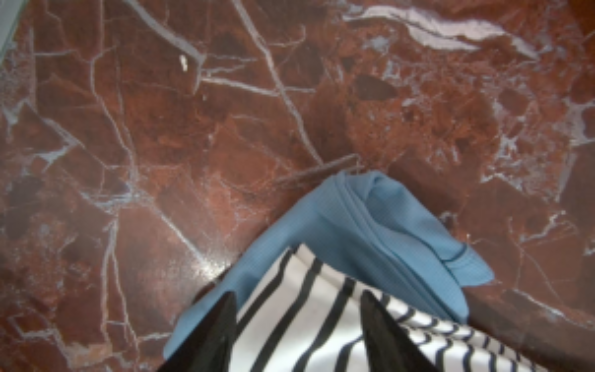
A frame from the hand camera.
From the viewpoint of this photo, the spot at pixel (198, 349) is 6.4 cm away.
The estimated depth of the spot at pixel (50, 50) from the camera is 13.3 cm.
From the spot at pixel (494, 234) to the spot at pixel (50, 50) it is 31.5 cm.
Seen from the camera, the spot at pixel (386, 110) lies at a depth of 13.5 cm.
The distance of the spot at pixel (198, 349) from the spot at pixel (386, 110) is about 14.7 cm.
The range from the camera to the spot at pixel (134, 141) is 13.8 cm.
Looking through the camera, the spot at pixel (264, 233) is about 13.4 cm away.
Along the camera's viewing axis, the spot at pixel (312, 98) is 13.5 cm out.
